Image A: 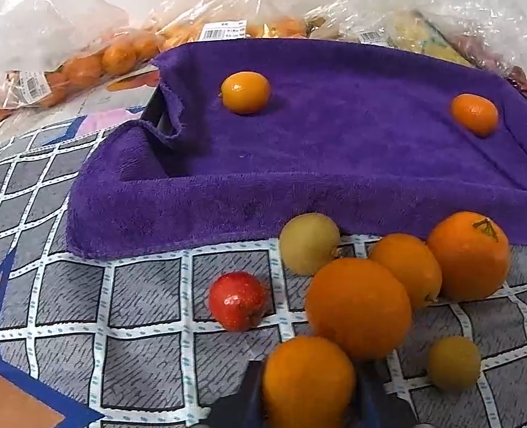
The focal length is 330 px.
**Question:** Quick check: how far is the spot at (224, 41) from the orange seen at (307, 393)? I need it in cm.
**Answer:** 28.9 cm.

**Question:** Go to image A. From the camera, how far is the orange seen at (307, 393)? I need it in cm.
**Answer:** 8.6 cm.

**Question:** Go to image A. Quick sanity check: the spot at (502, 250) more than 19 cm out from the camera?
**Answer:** No.

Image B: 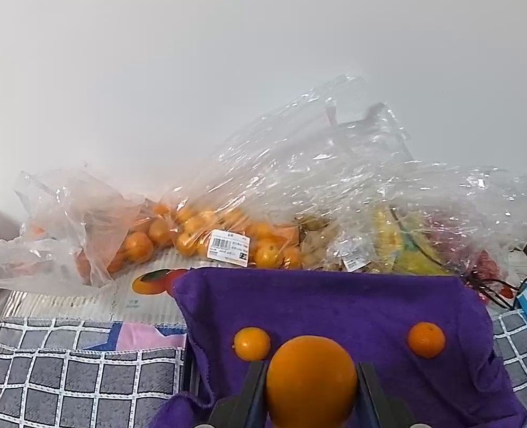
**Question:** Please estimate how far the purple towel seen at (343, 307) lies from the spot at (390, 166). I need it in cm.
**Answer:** 18.9 cm.

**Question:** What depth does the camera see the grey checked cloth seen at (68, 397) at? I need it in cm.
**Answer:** 24.1 cm.

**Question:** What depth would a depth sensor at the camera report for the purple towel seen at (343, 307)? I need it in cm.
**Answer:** 35.7 cm.

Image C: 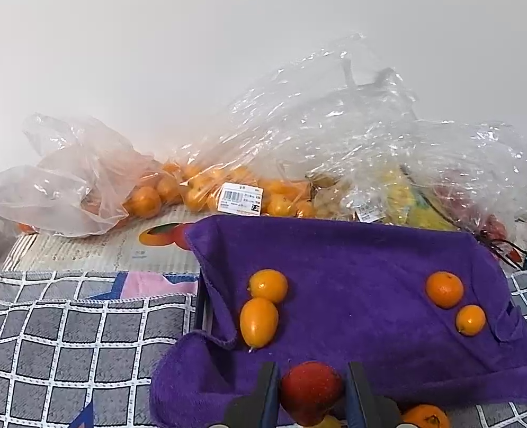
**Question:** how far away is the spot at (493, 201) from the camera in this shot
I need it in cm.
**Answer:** 36.0 cm.

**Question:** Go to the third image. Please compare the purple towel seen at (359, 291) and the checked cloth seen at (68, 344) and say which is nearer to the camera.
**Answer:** The checked cloth.

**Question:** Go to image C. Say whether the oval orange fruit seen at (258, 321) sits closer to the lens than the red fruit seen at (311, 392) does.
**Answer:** No.

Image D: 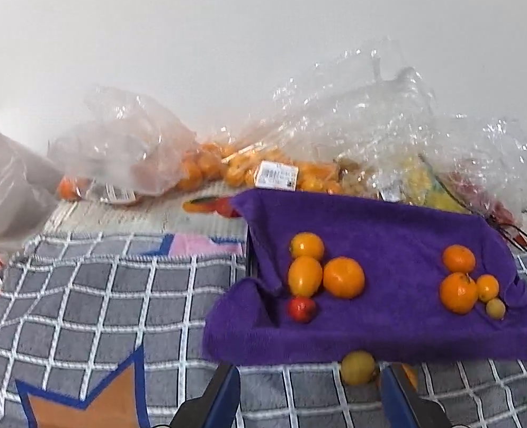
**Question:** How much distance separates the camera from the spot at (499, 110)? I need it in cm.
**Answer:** 47.1 cm.

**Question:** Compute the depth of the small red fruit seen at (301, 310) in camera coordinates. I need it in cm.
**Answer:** 26.2 cm.

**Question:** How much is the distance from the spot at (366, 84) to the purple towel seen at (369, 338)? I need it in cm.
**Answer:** 33.1 cm.

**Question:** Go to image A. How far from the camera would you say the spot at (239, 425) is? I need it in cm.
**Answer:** 7.1 cm.

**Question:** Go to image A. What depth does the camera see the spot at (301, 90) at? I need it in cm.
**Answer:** 26.3 cm.

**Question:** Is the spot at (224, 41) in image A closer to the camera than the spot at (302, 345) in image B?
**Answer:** No.

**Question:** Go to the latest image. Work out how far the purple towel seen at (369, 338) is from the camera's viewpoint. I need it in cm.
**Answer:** 22.8 cm.

